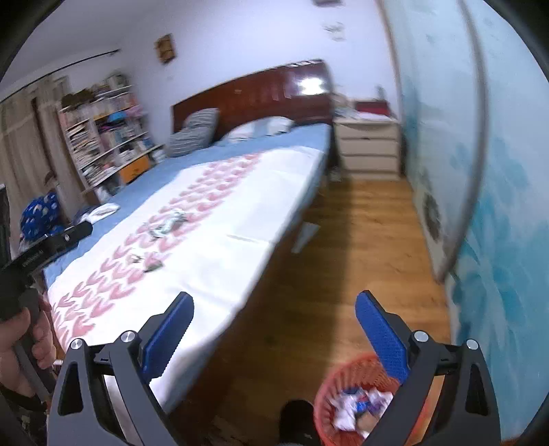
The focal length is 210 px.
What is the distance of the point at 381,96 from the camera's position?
1372 millimetres

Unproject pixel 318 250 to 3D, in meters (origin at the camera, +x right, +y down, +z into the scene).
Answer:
(0.230, 0.084, 1.094)

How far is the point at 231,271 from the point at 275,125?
1.426m

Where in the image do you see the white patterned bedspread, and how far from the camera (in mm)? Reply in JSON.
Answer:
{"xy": [220, 247], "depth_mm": 452}

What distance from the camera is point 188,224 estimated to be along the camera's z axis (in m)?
0.617

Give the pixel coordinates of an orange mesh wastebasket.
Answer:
(347, 374)

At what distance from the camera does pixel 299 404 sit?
20.28 inches

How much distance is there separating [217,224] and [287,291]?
519mm

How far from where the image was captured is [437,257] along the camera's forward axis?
752mm

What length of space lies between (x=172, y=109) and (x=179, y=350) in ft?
8.679

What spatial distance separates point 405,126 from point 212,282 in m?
1.758

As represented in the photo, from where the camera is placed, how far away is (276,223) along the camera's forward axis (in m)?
0.521

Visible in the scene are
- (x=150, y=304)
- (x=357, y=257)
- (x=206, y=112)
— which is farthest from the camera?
(x=206, y=112)

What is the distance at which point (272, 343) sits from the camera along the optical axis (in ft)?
2.443

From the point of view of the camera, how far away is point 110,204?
1.087 metres

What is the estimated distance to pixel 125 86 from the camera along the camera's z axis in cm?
176.0

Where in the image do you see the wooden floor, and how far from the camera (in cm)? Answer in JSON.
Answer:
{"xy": [360, 247], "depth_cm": 103.9}

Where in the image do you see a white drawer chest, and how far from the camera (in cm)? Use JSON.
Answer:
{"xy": [369, 148], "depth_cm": 141.7}

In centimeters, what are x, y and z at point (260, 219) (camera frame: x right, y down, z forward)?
(-3.6, -3.7, 52.9)

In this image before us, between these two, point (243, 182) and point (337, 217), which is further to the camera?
point (337, 217)

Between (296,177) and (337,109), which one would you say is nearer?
(296,177)
